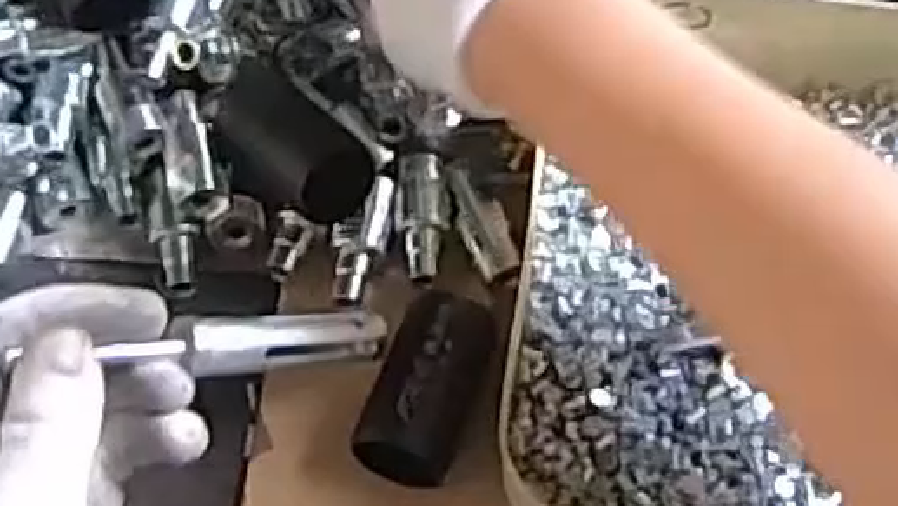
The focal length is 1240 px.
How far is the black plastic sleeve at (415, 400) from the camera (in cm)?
42.6
